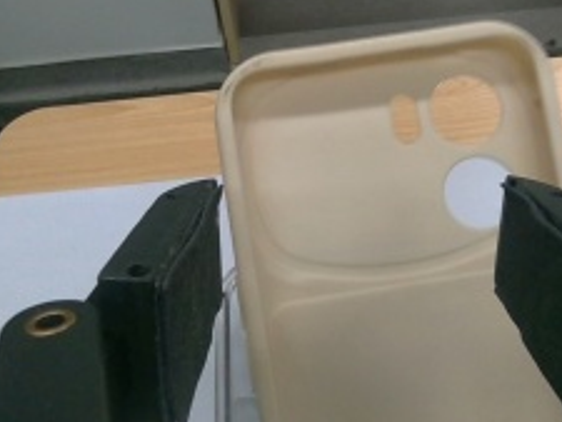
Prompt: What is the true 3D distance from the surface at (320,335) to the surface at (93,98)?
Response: 53.3 in

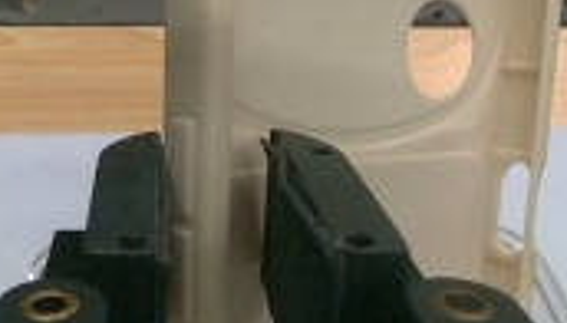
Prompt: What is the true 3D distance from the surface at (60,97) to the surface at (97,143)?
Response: 2.3 in

